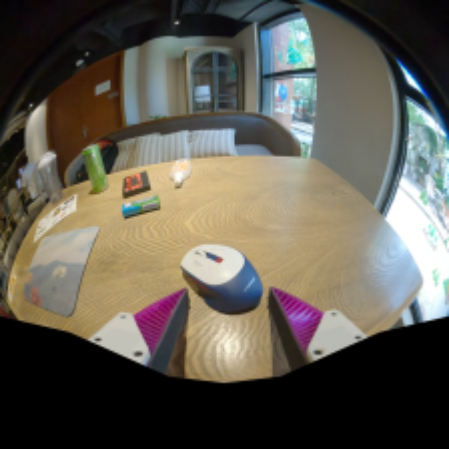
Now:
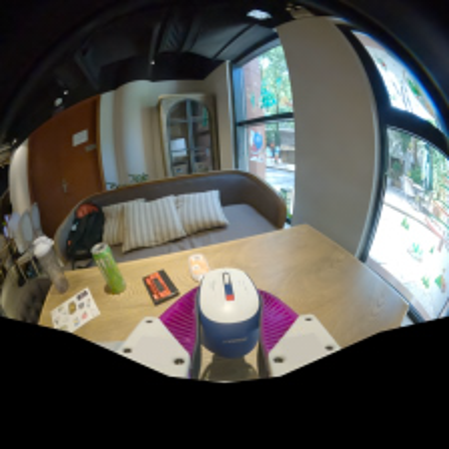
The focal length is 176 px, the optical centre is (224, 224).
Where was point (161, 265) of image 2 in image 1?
[147, 170]
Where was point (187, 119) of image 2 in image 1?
[213, 68]
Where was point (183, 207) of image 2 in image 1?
[195, 141]
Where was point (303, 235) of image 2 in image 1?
[308, 164]
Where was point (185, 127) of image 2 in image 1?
[210, 75]
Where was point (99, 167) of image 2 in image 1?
[121, 112]
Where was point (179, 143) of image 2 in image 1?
[203, 89]
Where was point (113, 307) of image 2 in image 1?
[88, 204]
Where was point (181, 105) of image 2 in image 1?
[207, 56]
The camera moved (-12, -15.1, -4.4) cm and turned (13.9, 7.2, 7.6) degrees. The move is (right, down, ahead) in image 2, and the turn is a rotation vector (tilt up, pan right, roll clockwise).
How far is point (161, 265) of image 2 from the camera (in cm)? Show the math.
In image 1: (147, 170)
Lens distortion: too large to triangulate
Depth ~ 55.7 cm
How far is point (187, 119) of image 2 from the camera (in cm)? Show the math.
In image 1: (213, 68)
Lens distortion: too large to triangulate
Depth ~ 215.7 cm
